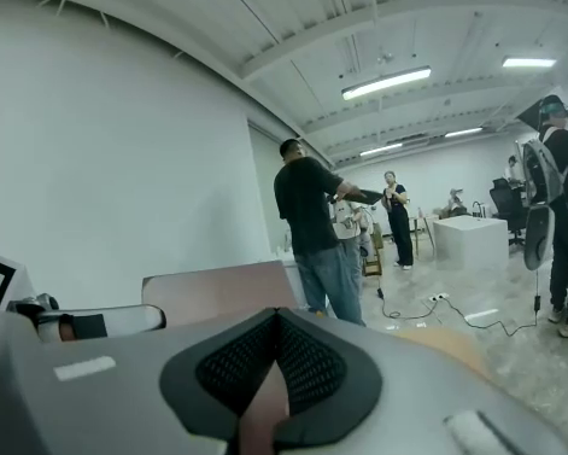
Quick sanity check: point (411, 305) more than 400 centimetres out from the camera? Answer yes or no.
No.
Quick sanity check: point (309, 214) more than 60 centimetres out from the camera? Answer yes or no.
Yes.
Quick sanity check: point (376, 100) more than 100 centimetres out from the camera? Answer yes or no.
Yes.
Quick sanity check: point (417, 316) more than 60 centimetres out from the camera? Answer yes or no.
Yes.
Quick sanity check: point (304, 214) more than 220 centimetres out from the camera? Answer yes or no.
No.
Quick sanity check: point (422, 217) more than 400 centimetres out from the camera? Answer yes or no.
No.
